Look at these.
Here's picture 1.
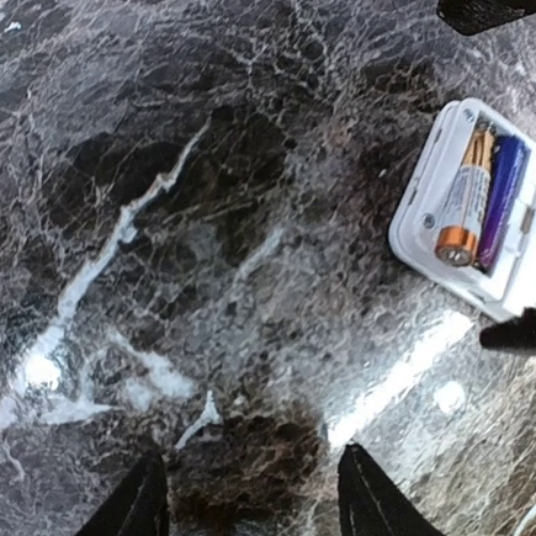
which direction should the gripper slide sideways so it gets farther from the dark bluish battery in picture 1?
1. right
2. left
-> 2. left
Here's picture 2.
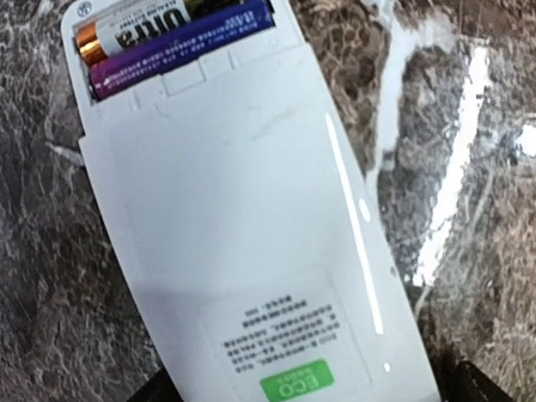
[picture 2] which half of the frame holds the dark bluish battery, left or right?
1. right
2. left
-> 2. left
